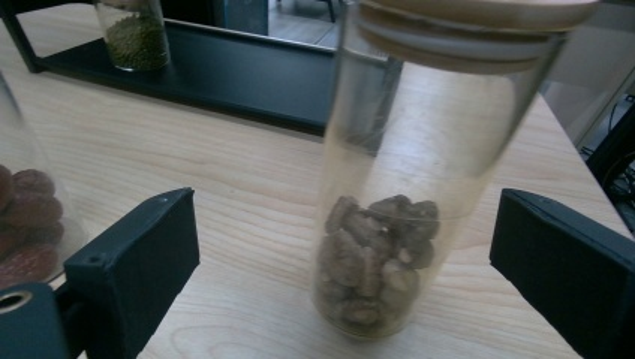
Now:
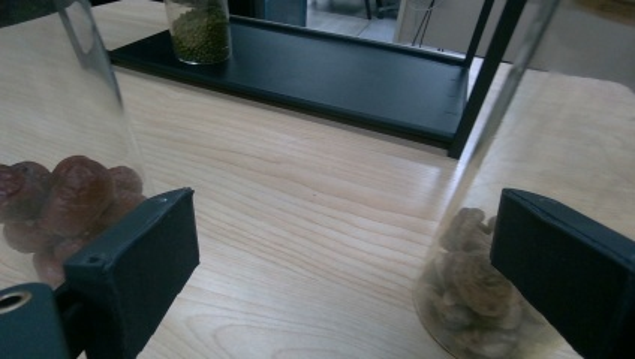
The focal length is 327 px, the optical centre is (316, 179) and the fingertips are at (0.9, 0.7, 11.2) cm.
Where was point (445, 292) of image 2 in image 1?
[321, 269]
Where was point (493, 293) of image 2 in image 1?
[344, 266]
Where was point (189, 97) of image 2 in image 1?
[122, 103]
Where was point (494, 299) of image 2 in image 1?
[347, 271]
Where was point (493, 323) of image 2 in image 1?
[356, 293]
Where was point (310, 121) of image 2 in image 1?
[239, 124]
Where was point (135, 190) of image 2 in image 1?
[45, 191]
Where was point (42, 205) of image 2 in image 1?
out of view
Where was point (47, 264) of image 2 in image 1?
out of view
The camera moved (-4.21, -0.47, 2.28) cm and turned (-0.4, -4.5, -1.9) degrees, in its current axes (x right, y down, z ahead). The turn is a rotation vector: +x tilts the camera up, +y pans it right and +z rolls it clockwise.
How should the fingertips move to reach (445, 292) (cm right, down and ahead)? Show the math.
Match in image 1: (321, 269)
Lens distortion: small
Corrected for the turn = (321, 269) rotated by (0.4, 4.5, 1.9) degrees = (344, 267)
Parallax in x = 344 - 445 = -101 px
Pixels from centre = 344 - 316 = 28 px
Depth = (focal length · move right - pixels from centre · move ahead) / parallax = (327 · (-4.21) - 28 · 2.28) / (-101) = (-1376.67 - 63.84) / (-101) = -1440.51 / (-101) = 14.3 cm
Right of the camera = (x - centre x) · depth / focal length = (445 - 316) · 14.3 / 327 = 5.6 cm
Down from the camera = (y - centre y) · depth / focal length = (292 - 179) · 14.3 / 327 = 4.9 cm
Offset = (right, down, depth) - fingertips = (5.6, 4.9, 14.3) - (0.9, 0.7, 11.2) = (4.7, 4.2, 3.1) cm
Is that point where the fingertips would close? no
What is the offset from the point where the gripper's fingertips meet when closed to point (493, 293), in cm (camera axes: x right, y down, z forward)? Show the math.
Match in image 1: (344, 266)
Lens distortion: small
Corrected for the turn = (344, 266) rotated by (0.4, 4.5, 1.9) degrees = (367, 266)
Parallax in x = 367 - 493 = -126 px
Pixels from centre = 367 - 316 = 51 px
Depth = (focal length · move right - pixels from centre · move ahead) / parallax = (327 · (-4.21) - 51 · 2.28) / (-126) = (-1376.67 - 116.28) / (-126) = -1492.95 / (-126) = 11.8 cm
Right of the camera = (x - centre x) · depth / focal length = (493 - 316) · 11.8 / 327 = 6.4 cm
Down from the camera = (y - centre y) · depth / focal length = (293 - 179) · 11.8 / 327 = 4.1 cm
Offset = (right, down, depth) - fingertips = (6.4, 4.1, 11.8) - (0.9, 0.7, 11.2) = (5.5, 3.4, 0.6) cm
Is that point where the fingertips would close? no
